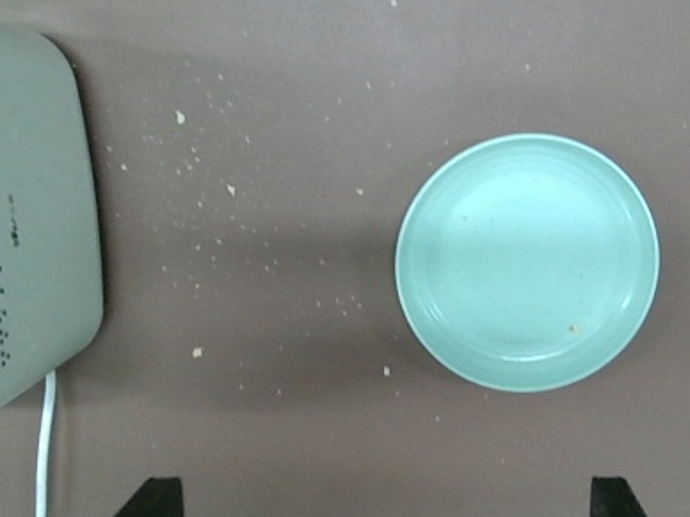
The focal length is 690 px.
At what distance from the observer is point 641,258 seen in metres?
0.501

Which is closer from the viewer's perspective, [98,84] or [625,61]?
[625,61]

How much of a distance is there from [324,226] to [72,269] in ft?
0.586

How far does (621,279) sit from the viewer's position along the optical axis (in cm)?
51.2

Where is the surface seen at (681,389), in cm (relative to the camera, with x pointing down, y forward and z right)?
(10.8, 53.5, 27.4)

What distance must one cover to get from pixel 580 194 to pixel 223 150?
273mm

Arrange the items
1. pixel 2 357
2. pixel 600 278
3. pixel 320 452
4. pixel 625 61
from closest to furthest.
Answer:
pixel 2 357, pixel 625 61, pixel 600 278, pixel 320 452

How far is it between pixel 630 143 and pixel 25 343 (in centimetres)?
43.5

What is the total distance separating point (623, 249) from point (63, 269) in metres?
0.401

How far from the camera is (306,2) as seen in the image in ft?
1.652

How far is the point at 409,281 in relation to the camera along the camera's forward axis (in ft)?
1.712

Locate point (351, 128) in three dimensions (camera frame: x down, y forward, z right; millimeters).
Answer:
(-98, 520, 6)

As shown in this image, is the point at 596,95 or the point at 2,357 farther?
the point at 596,95

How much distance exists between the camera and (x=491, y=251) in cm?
52.3

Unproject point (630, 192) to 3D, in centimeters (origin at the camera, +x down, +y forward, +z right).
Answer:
(-4.9, 48.7, 21.1)

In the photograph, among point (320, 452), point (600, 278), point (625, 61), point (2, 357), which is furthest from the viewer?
point (320, 452)

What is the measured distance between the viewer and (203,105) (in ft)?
1.732

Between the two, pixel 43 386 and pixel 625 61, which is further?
pixel 43 386

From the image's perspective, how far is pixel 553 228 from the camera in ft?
1.683

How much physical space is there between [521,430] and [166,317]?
300mm

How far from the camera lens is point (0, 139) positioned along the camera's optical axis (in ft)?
1.391

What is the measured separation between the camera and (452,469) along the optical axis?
57.1 centimetres

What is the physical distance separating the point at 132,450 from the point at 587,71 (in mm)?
473
